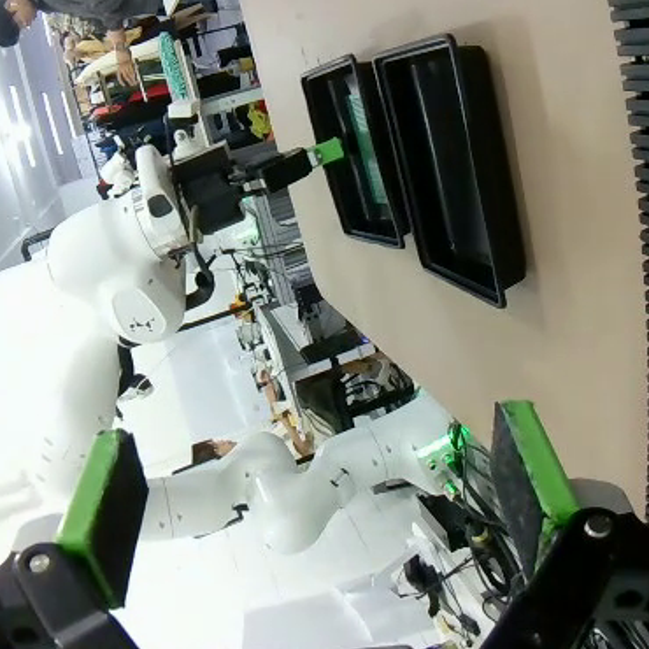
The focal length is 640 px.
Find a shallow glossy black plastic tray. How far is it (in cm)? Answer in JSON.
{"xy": [349, 81], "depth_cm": 62.4}
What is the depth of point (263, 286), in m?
2.916
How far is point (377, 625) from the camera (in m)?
1.306
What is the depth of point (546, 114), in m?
0.363
